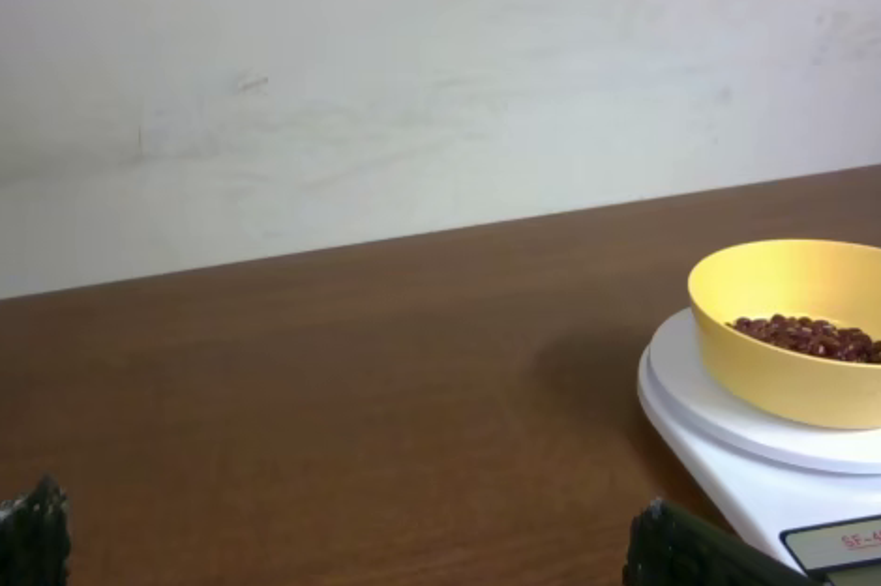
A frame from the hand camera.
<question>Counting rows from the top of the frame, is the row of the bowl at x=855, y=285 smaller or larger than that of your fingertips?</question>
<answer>smaller</answer>
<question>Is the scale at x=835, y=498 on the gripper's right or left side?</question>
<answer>right</answer>
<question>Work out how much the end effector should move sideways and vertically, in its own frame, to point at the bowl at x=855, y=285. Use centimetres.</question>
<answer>right: 26.6, down: 5.6</answer>
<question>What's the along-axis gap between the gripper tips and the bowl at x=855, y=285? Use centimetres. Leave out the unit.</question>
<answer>22.6</answer>
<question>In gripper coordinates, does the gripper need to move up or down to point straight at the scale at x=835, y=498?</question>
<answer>down</answer>
